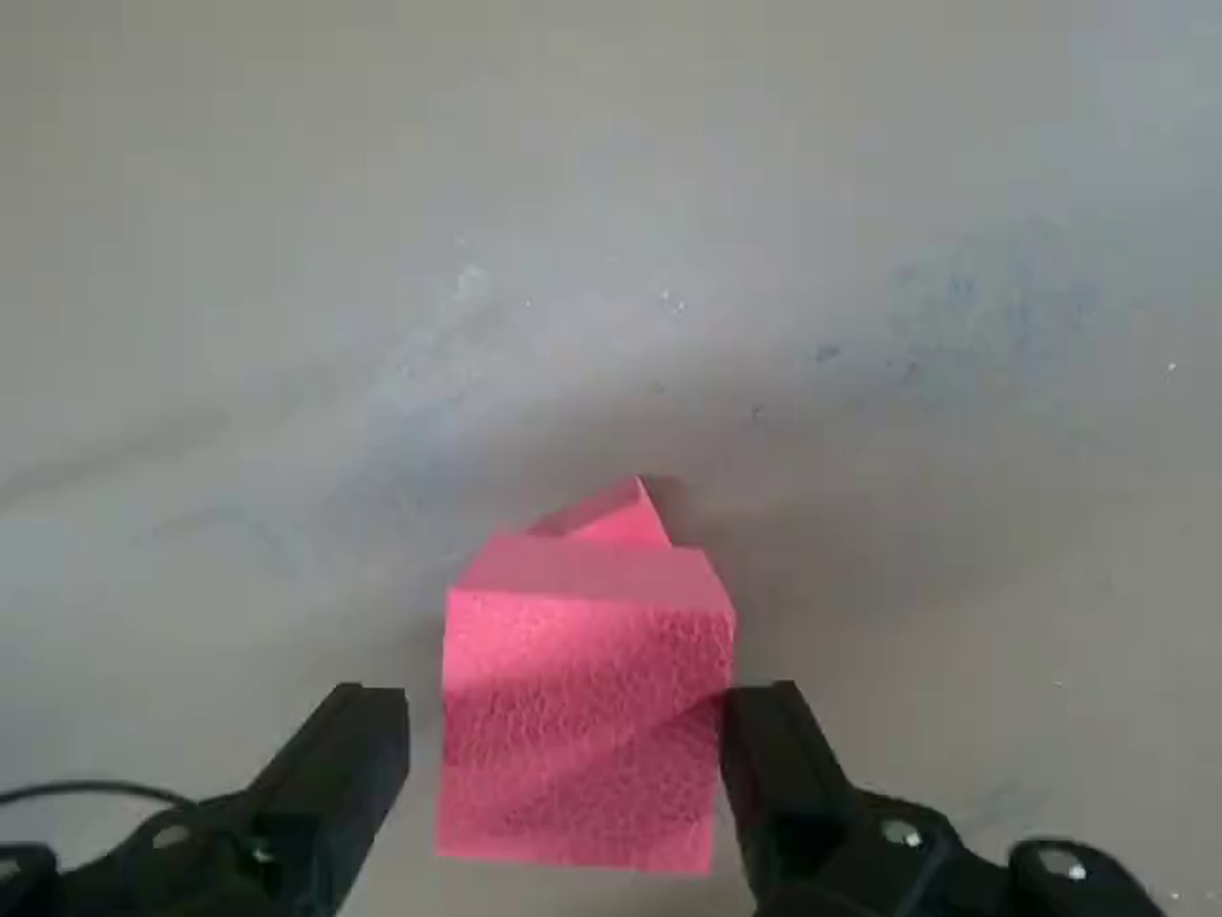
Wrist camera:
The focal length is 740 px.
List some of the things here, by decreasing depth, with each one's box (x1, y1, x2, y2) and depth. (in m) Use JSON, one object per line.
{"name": "pink foam block", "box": [527, 476, 670, 546], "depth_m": 0.229}
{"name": "pink foam block", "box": [437, 535, 735, 873], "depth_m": 0.146}

